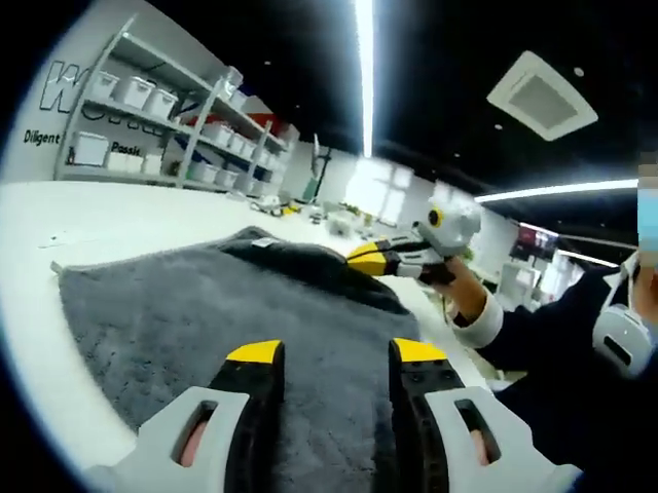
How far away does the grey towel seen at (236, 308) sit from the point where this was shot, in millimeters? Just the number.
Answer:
195
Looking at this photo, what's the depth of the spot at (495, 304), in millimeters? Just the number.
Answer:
294
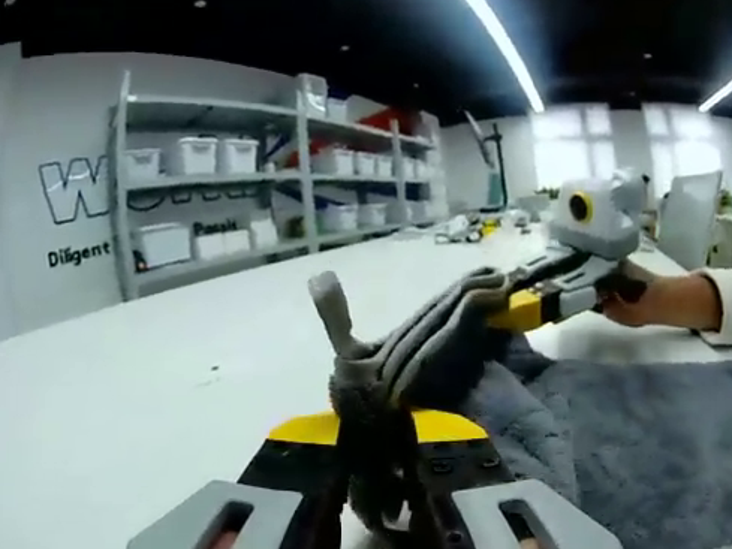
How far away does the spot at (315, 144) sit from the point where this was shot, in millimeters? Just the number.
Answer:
3495
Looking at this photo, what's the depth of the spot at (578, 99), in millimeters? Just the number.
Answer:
4405
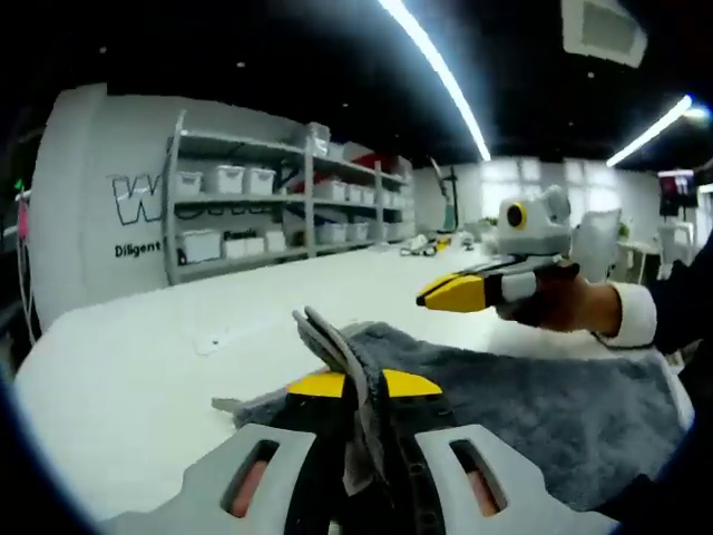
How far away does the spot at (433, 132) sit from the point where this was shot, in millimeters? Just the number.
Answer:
4071
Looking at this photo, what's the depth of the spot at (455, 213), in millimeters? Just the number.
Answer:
2092
